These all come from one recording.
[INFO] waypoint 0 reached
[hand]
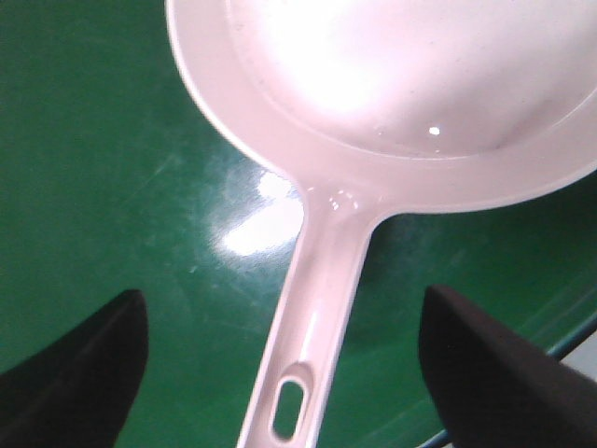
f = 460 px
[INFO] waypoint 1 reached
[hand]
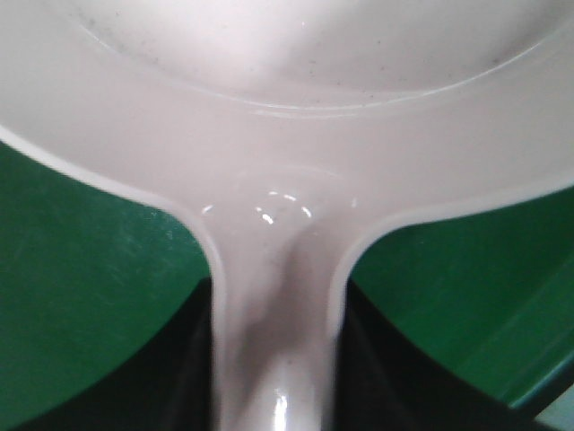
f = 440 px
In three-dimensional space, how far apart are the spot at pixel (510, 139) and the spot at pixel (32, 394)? 0.251 m
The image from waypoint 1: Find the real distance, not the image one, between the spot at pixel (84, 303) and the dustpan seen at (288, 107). 0.127 m
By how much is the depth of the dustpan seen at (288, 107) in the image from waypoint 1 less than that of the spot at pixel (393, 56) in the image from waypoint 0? 0.082 m
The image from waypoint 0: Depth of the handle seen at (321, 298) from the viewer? 0.186 m
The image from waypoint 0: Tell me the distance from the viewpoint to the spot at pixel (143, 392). 0.320 m
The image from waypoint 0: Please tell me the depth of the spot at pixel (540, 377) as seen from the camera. 0.076 m
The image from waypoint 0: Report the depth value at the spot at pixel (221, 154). 0.268 m
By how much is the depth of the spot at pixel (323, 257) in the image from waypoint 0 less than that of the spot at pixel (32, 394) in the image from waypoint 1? 0.048 m
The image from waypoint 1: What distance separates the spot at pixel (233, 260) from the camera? 0.104 m
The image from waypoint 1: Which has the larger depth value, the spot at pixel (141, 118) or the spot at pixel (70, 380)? The spot at pixel (70, 380)
